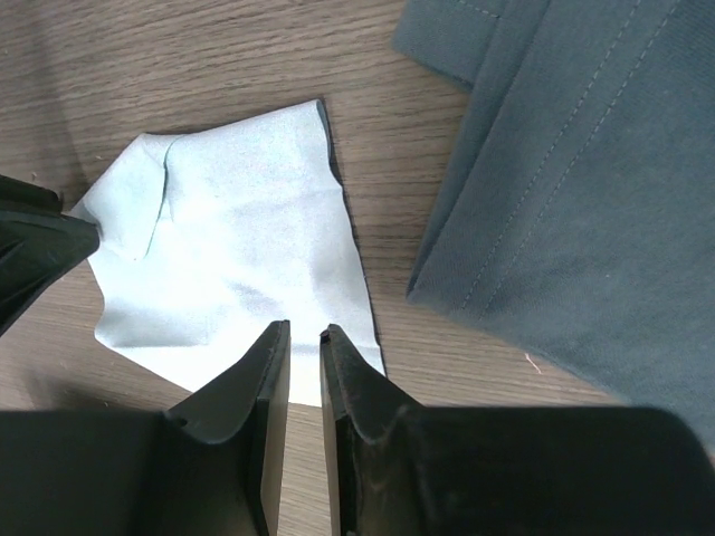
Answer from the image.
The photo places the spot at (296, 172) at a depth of 15.2 centimeters.
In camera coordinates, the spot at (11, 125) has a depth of 19.3 centimeters.
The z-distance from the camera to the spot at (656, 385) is 13.5 centimeters.
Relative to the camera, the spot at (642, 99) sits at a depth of 10.8 centimeters.
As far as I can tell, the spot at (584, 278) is 13.1 centimeters from the camera.
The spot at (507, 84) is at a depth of 11.8 centimeters.
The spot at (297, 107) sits 14.2 centimeters from the camera.
